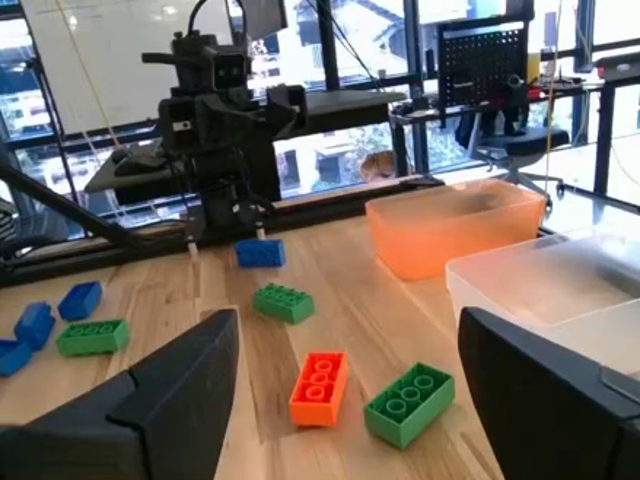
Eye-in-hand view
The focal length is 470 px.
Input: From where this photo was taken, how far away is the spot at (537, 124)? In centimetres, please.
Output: The spot at (537, 124) sits about 294.4 cm away.
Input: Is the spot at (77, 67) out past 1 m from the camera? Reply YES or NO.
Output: YES
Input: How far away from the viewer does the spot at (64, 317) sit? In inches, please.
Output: Depth: 21.8 in.
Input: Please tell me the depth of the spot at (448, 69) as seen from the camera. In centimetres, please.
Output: That's 240.0 cm.
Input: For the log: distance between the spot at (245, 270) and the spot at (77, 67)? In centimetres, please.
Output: Looks like 274.0 cm.
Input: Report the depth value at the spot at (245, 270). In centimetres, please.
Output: Somewhere near 63.2 cm.
